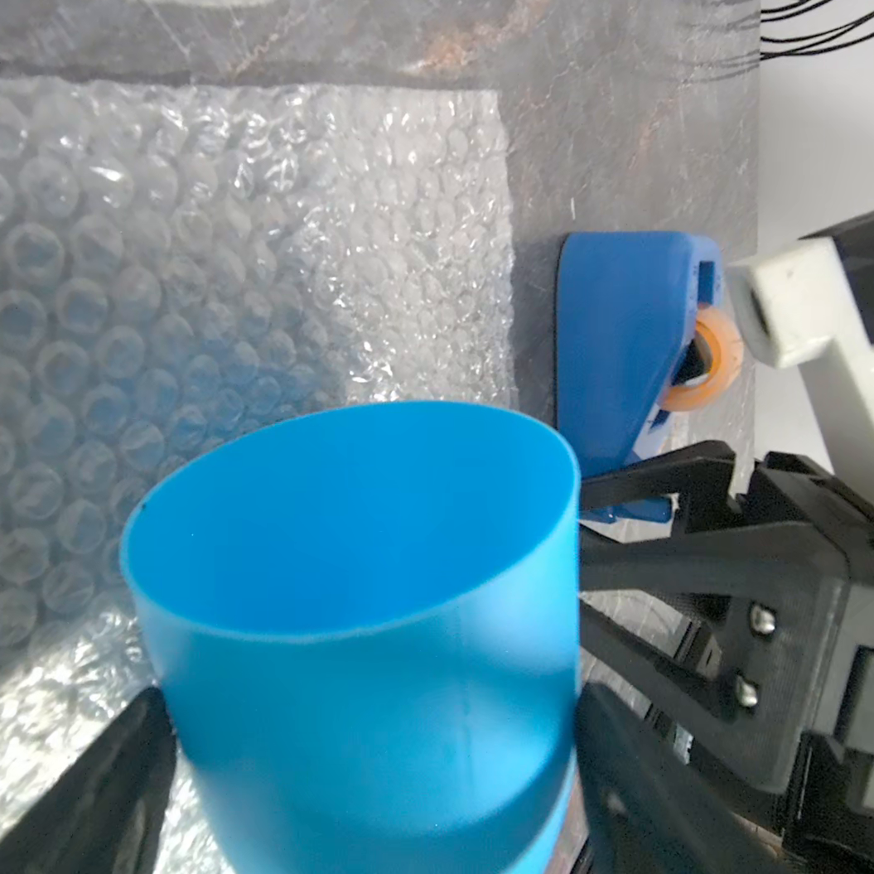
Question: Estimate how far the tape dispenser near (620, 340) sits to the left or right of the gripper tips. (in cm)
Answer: Right by 9.9 cm

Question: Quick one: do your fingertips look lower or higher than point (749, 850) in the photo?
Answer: Higher

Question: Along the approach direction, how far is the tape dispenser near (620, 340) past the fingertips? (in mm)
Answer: 141 mm

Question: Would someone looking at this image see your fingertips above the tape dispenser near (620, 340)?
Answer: No

